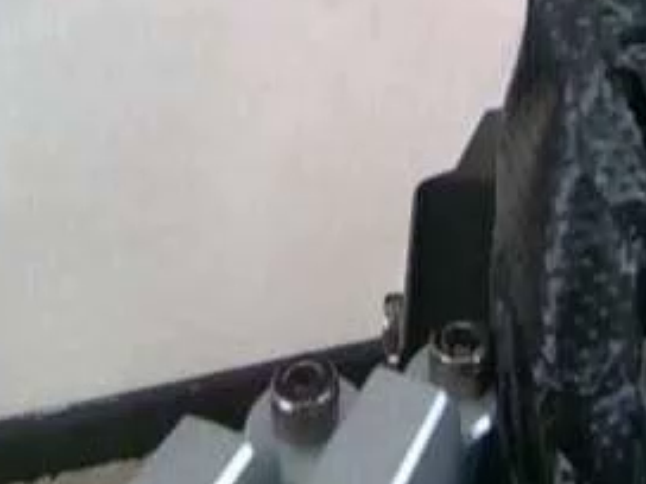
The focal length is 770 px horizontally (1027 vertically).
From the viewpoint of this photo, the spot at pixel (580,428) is 3.3 in away.
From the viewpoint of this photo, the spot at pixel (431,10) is 19.1 in away.
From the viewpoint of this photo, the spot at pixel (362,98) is 20.1 in away.
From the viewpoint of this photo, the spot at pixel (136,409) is 24.1 in away.
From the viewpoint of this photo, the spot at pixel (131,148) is 19.3 in away.
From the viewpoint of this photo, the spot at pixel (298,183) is 21.1 in away.
